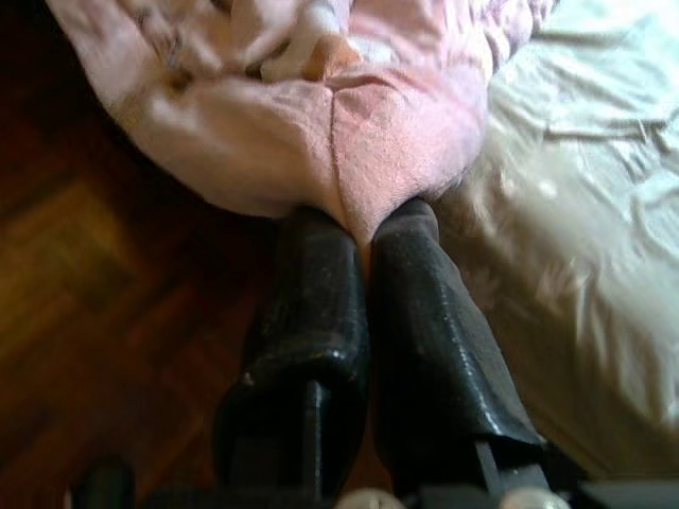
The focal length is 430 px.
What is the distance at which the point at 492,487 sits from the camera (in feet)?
0.208

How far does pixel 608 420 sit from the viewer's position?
495 millimetres

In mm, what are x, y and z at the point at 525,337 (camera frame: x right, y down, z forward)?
(219, 100, 487)

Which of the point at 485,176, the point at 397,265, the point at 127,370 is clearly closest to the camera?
the point at 397,265

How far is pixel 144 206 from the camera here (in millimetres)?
781

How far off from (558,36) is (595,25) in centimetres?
8.2

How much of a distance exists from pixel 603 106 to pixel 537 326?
0.283m

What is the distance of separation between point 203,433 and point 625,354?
64.7 centimetres

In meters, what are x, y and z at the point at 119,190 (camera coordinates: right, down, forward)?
(-0.395, -0.111, 0.776)

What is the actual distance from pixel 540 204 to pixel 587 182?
0.081 m

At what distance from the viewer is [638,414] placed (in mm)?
462

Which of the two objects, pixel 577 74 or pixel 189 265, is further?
pixel 189 265

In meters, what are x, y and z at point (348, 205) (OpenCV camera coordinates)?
(0.002, -0.008, 0.072)

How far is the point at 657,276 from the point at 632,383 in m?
0.123

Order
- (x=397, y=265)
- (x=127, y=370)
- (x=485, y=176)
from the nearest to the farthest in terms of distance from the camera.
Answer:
1. (x=397, y=265)
2. (x=485, y=176)
3. (x=127, y=370)

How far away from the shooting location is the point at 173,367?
0.750 meters

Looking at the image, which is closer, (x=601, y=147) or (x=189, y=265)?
(x=601, y=147)

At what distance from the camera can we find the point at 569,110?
0.487 metres

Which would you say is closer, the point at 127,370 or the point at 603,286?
the point at 603,286

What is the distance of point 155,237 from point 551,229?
2.127 feet

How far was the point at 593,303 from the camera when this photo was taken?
443mm

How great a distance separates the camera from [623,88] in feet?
1.763

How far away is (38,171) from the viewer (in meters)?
0.750
